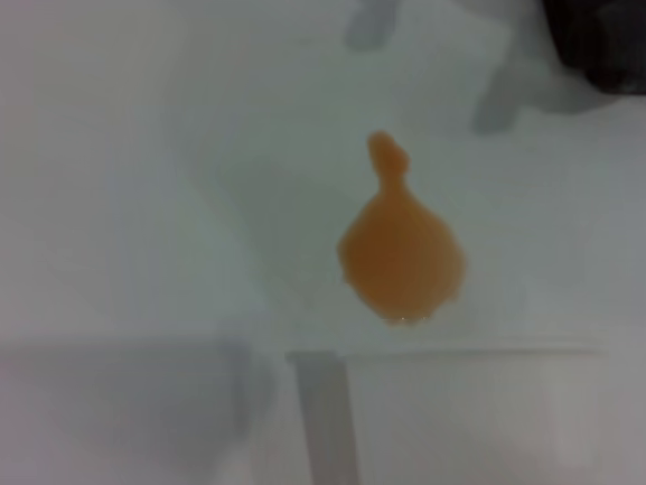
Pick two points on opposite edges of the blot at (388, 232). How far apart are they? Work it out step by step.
Physical size ≈ 3.7 cm
Edge pixels: (340, 260), (428, 210)
Apparent size = √((428 - 340)² + (260 - 210)²) = 101 px
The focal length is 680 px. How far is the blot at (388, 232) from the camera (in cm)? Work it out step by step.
Distance = focal length × physical size / apparent size = 680 × 3.7 / 101 = 24.9 cm
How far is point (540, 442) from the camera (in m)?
0.222
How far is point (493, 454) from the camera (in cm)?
21.9
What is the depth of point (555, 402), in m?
0.228
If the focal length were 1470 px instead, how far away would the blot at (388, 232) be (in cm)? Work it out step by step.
Distance = focal length × physical size / apparent size = 1470 × 3.7 / 101 = 53.9 cm
